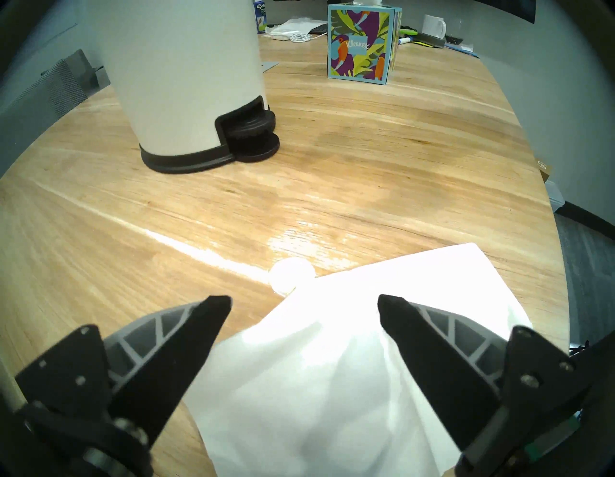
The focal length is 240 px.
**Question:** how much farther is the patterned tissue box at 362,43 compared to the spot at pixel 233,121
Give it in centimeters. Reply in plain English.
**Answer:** Behind the spot at pixel 233,121, at a greater camera distance, sits the patterned tissue box at 362,43, by 12.3 cm.

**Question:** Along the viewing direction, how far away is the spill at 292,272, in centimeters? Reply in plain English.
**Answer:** From the viewpoint of this photo, the spill at 292,272 is 16.9 cm away.

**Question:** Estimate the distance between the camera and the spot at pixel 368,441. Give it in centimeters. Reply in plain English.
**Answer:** Measured from the camera, the spot at pixel 368,441 is 10.4 cm away.

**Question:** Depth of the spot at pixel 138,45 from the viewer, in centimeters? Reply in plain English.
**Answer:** In camera coordinates, the spot at pixel 138,45 has a depth of 15.1 cm.

